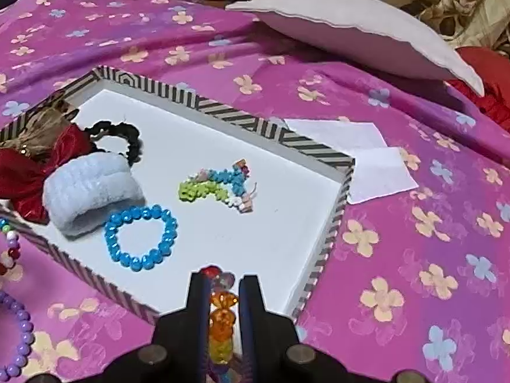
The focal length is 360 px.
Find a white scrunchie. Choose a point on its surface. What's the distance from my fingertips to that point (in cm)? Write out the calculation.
Where the fingertips would meet: pixel (221, 291), depth ≈ 12.9 cm
White scrunchie: pixel (96, 185), depth ≈ 27.2 cm
Ahead = object depth - fingertip depth = 27.2 - 12.9 = 14.3 cm
Right of the fingertips ≈ -9.8 cm
Down from the fingertips ≈ -4.3 cm
Total distance = √(ahead² + right² + down²) = √(14.3² + (-9.8)² + (-4.3)²) = 17.9 cm
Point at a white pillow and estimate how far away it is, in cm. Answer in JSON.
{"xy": [349, 24], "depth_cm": 46.8}
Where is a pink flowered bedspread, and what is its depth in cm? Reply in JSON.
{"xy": [481, 279], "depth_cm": 29.0}
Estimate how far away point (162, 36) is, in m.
0.542
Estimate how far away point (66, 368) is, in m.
0.211
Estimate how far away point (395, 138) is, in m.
0.440
